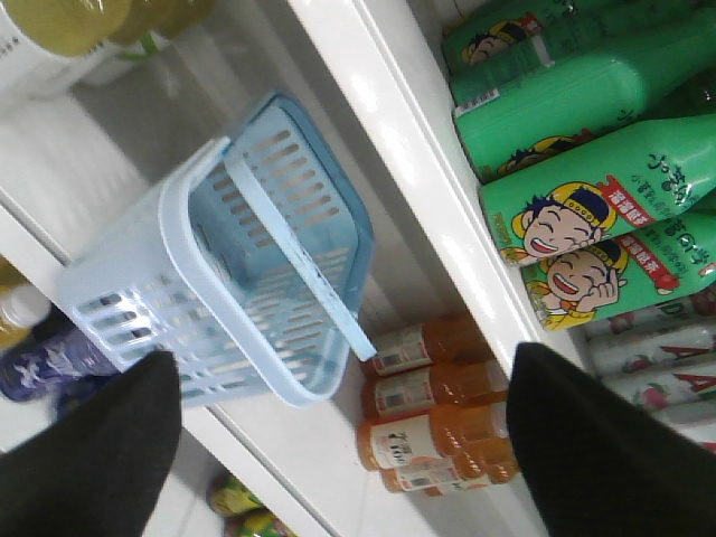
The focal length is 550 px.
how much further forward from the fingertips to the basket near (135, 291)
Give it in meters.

I'd say 0.242 m.

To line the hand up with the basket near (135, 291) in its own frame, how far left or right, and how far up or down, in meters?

It's 0.138 m left and 0.095 m down in the gripper's frame.

